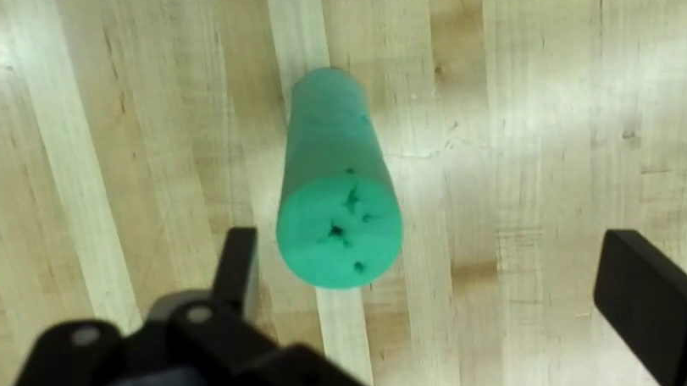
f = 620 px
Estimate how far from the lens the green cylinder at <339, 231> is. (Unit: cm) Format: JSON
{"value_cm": 18.6}

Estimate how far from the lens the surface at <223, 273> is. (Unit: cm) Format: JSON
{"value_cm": 13.0}

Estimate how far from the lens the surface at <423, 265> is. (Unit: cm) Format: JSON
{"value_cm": 36.3}

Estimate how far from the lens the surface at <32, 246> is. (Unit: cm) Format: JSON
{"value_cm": 35.3}

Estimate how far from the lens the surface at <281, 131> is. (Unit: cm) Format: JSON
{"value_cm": 33.3}

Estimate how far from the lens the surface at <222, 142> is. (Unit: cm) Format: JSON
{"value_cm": 33.5}

